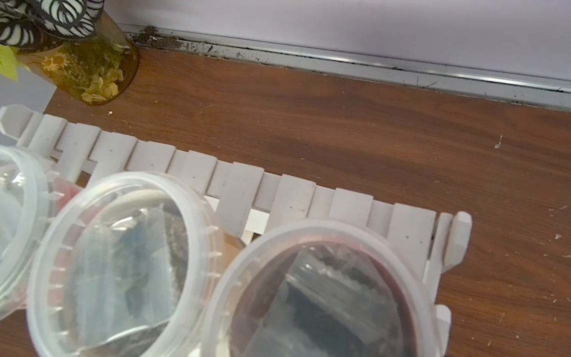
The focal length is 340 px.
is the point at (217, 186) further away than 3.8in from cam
Yes.

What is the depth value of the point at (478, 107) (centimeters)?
About 45.1cm.

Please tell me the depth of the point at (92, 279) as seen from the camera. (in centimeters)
Looks like 12.2cm.

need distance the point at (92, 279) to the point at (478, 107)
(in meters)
~0.484m

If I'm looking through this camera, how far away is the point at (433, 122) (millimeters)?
Its depth is about 463mm.

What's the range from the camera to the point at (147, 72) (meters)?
Looks like 0.667m.

